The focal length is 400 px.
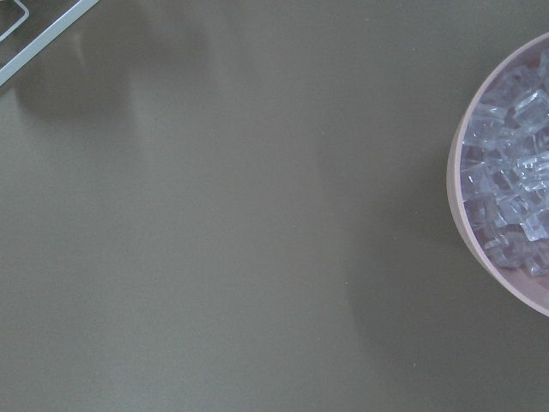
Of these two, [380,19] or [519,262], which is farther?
[380,19]

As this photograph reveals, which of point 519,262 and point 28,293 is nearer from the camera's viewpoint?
point 519,262

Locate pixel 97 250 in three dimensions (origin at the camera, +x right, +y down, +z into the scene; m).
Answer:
(-0.166, 0.039, 0.373)

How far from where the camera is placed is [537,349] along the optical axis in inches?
13.38

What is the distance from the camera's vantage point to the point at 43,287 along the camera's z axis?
0.376 metres

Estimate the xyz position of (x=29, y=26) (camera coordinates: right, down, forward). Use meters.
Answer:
(-0.234, -0.174, 0.378)

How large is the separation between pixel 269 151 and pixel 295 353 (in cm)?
18.2

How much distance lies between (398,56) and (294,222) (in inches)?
6.89

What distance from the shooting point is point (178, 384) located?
363mm

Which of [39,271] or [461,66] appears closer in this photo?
[461,66]

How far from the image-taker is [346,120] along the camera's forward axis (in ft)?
1.174

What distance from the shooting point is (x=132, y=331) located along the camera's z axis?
1.207 ft

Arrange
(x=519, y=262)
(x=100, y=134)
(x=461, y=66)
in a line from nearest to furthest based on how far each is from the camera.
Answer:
(x=519, y=262) → (x=461, y=66) → (x=100, y=134)

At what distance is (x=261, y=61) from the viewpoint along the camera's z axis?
365 mm

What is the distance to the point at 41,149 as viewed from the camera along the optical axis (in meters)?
0.380

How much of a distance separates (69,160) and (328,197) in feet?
0.809

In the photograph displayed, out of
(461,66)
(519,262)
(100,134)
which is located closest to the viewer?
(519,262)

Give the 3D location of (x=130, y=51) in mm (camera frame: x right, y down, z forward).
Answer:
(-136, -147, 375)

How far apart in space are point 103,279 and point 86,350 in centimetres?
6.8

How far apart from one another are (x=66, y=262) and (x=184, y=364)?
0.481ft

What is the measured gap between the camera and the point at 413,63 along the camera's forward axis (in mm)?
354

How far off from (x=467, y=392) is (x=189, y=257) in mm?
271

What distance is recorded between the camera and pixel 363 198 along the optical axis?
0.355m
